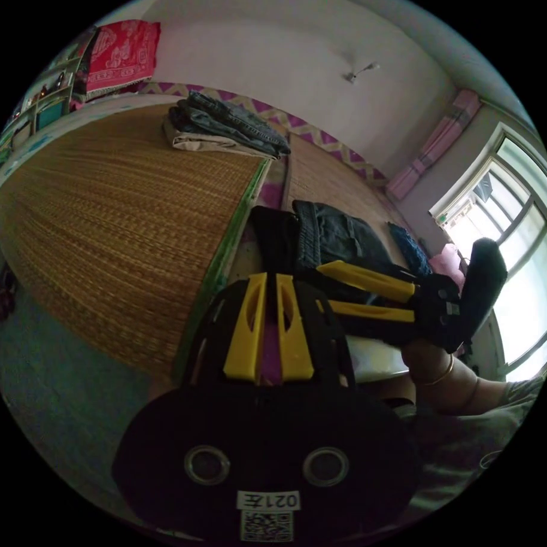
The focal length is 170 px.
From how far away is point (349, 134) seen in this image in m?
1.685

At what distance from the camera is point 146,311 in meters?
0.183

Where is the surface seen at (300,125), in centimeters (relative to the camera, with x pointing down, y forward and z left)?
(-190.0, 168.2, -34.9)

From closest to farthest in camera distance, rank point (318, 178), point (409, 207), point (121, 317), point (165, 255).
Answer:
point (121, 317), point (165, 255), point (318, 178), point (409, 207)

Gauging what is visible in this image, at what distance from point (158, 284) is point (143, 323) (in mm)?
60

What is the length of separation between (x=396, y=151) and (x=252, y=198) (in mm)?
2721

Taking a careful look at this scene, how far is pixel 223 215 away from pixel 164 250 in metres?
0.146

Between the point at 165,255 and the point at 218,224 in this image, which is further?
the point at 218,224

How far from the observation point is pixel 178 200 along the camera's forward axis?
30.3 cm

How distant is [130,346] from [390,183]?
2918 millimetres

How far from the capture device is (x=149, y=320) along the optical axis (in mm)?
180

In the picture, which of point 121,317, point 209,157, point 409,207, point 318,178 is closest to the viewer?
point 121,317

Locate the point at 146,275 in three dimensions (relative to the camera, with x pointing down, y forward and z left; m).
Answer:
(0.003, 0.205, 0.184)

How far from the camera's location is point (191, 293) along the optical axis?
225 mm

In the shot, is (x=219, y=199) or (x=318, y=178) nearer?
(x=219, y=199)

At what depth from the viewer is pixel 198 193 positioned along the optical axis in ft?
1.118

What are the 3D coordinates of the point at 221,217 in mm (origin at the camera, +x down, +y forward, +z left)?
(-116, 330, 107)

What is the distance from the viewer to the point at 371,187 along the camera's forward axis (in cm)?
175.7

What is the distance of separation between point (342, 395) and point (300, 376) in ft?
0.060

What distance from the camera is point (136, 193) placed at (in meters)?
0.265

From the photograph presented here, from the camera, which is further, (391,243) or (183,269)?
(391,243)

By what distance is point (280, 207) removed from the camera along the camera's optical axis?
1.624 feet

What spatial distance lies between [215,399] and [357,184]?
175.4cm
